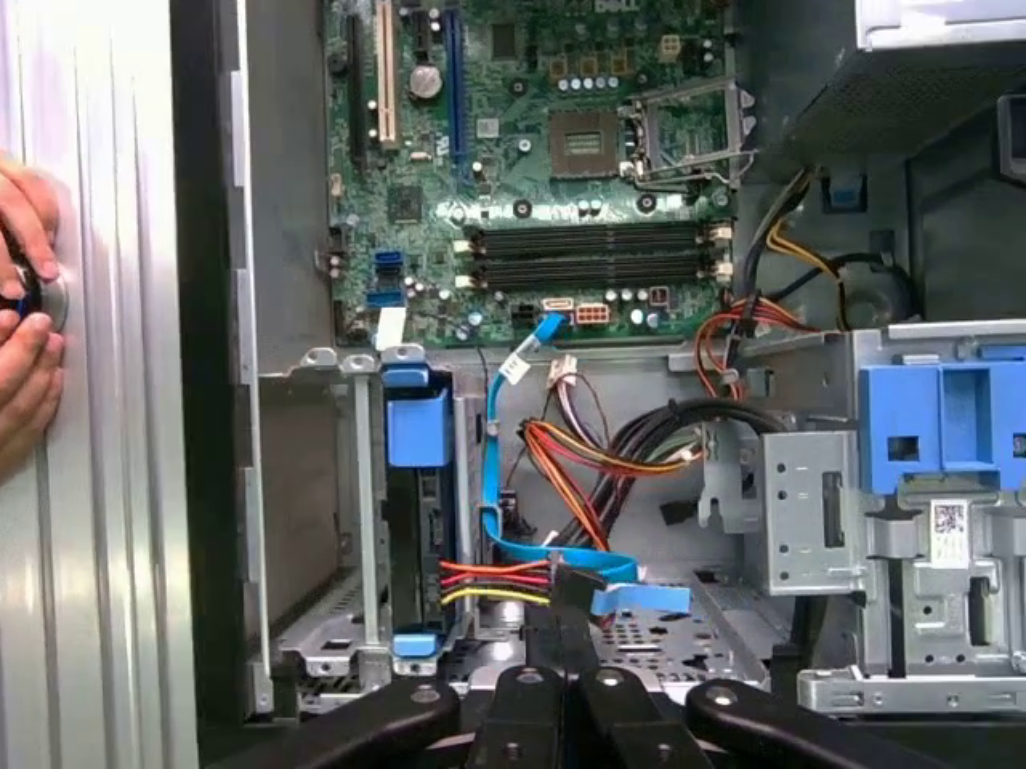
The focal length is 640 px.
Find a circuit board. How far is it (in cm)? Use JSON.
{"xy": [536, 156], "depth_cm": 38.7}
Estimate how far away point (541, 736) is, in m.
0.091
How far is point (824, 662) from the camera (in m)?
0.252
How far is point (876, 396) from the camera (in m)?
0.224
